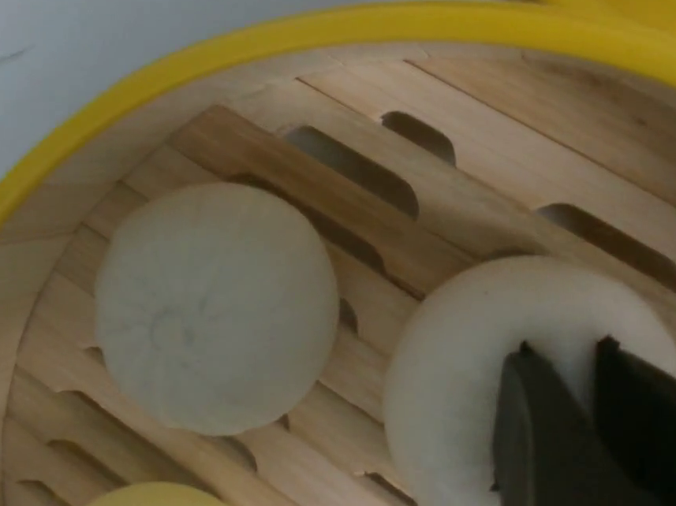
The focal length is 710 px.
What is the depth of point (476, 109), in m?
0.152
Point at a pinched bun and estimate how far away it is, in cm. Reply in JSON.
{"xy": [458, 379], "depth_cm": 13.0}
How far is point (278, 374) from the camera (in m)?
0.147
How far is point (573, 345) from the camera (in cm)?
12.4
